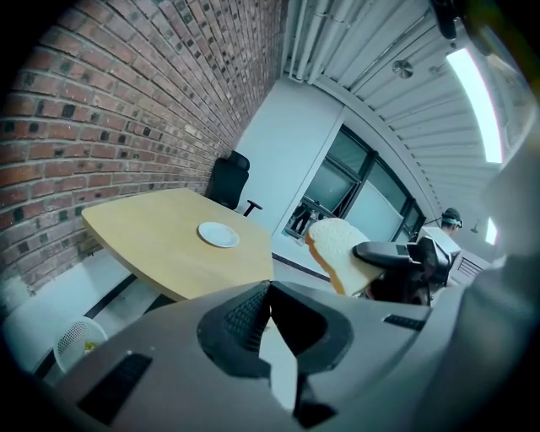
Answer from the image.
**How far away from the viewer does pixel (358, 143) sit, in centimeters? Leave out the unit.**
199

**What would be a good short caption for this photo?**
Robot gripper holding bread near a table

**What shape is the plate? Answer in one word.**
Round

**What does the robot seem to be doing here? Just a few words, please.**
Handling a slice of bread

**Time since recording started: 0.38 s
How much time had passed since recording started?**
0.38 seconds had passed since recording started.

